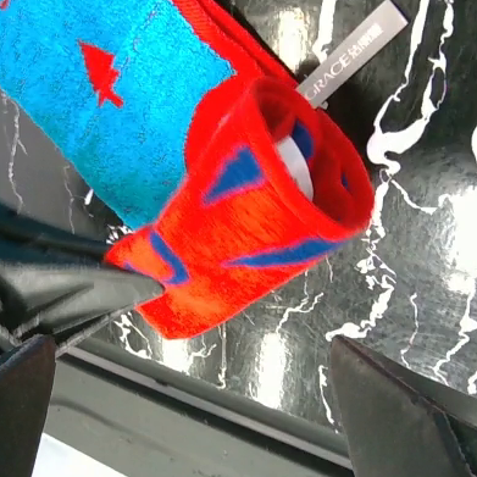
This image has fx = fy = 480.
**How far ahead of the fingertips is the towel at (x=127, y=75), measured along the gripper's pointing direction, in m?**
0.158

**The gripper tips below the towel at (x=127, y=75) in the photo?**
yes

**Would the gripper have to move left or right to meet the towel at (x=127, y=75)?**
left

